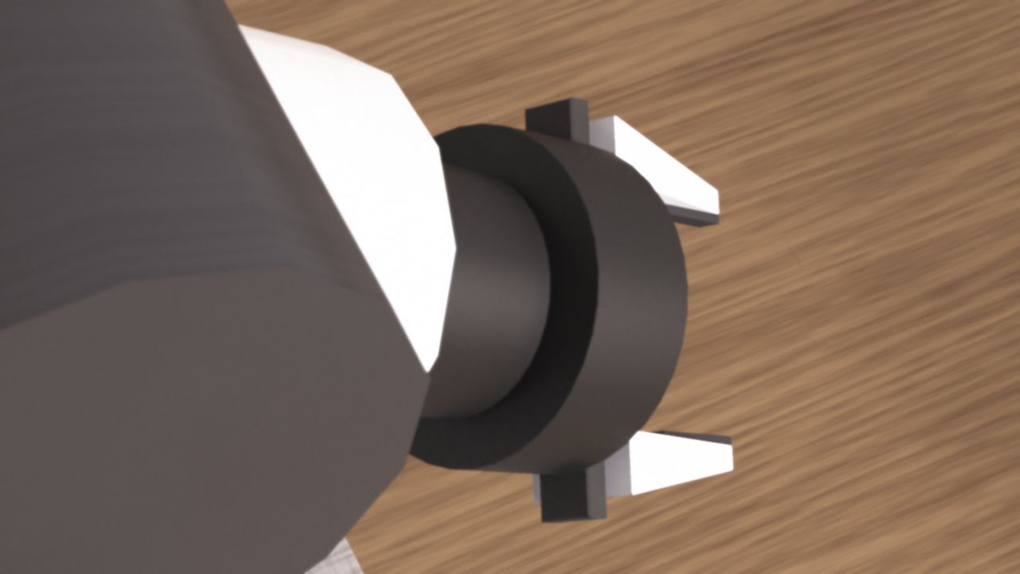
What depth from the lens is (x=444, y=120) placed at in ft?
6.761

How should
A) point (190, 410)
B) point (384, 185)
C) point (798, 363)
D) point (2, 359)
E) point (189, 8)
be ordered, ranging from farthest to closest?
point (798, 363) > point (384, 185) > point (189, 8) > point (190, 410) > point (2, 359)

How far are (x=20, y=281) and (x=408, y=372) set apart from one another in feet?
0.235

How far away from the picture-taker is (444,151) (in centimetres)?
46.3

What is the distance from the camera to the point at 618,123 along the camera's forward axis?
47.9cm

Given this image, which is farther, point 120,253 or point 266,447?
point 266,447

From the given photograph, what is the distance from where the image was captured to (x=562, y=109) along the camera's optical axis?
1.574 ft

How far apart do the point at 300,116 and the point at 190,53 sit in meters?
0.038

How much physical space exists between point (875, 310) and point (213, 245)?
1680 mm

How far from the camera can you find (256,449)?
34.3cm

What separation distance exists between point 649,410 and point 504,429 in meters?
0.031

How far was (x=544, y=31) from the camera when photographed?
6.967ft

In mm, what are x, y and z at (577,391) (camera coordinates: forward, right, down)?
(435, 13, 20)

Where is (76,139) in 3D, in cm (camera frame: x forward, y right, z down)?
(31.1, -6.0, -2.0)

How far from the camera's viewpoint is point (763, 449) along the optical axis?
6.130 ft

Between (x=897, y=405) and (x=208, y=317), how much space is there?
1629 mm

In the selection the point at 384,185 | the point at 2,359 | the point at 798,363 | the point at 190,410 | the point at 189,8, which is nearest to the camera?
the point at 2,359

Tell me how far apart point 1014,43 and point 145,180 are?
190.0 centimetres

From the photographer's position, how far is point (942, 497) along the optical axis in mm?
1845

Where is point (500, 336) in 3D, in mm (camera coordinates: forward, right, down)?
(428, -2, 9)

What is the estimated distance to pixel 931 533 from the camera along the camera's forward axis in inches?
71.89

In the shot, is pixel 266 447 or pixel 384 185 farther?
pixel 384 185

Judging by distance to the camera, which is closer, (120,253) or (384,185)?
(120,253)
